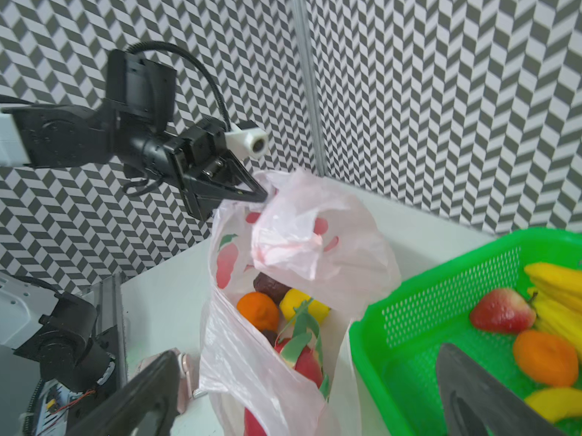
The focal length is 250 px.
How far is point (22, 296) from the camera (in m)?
0.339
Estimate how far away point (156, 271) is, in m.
0.650
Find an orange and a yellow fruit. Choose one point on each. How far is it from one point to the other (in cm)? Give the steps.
Orange: pixel (545, 355), depth ≈ 28.9 cm
Yellow fruit: pixel (557, 404), depth ≈ 26.3 cm
Difference in the image plane ≈ 3.7 cm
Depth difference = 28.9 − 26.3 = 2.6 cm
Straight-line distance = √(difference in the image plane² + depth difference²) = √(3.7² + 2.6²) = 4.5 cm
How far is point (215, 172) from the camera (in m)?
0.295
